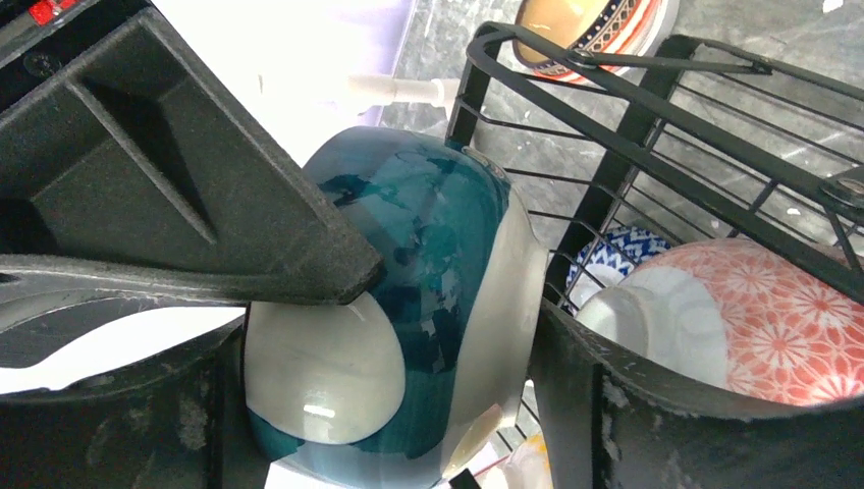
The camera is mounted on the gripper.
Input: distance from fingertips to the blue bowl at [385, 376]?
(a) 0.114 m
(b) 0.058 m
(c) 0.081 m
(d) 0.159 m
Output: b
